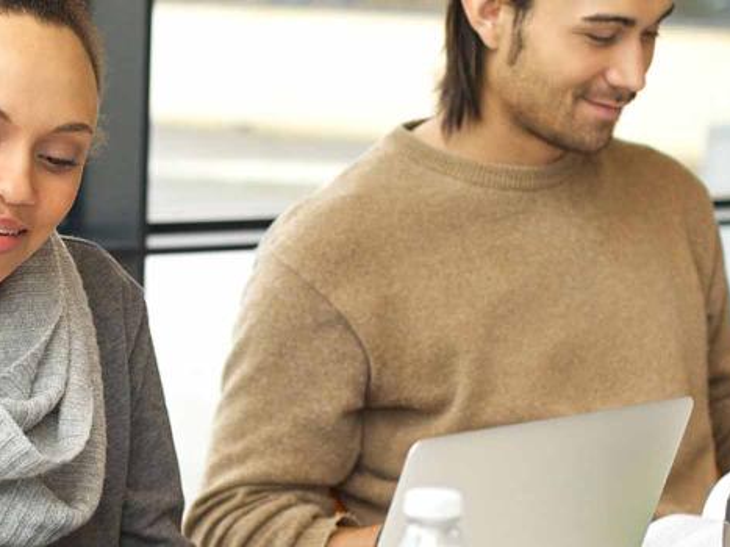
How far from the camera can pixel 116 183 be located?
2.83 metres

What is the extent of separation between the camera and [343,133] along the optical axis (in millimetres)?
3360

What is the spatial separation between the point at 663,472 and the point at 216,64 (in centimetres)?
155

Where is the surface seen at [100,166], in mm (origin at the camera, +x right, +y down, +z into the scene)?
(-353, -144, 2818)

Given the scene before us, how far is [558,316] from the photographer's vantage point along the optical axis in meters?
2.32

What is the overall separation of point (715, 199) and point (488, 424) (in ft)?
4.97

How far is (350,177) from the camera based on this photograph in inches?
90.4

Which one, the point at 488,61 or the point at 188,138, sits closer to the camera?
the point at 488,61

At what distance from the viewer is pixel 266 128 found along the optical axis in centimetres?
322

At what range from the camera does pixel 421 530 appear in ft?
4.02

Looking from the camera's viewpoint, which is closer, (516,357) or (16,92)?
(16,92)

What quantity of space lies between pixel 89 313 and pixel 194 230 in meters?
1.18

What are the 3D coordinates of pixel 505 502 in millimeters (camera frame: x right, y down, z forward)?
(98, 161, 1499)

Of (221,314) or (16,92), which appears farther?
(221,314)

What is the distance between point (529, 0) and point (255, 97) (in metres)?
0.97

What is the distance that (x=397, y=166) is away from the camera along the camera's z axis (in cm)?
231

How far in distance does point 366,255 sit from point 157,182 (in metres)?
0.93

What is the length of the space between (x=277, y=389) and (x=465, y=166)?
0.38 meters

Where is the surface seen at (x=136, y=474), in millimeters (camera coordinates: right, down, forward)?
(-206, 182, 1904)

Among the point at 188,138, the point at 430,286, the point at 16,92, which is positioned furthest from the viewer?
the point at 188,138

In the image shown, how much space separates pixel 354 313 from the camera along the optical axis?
2.16 m

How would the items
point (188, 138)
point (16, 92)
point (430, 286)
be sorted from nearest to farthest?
point (16, 92) → point (430, 286) → point (188, 138)

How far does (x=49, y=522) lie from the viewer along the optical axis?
1755 millimetres
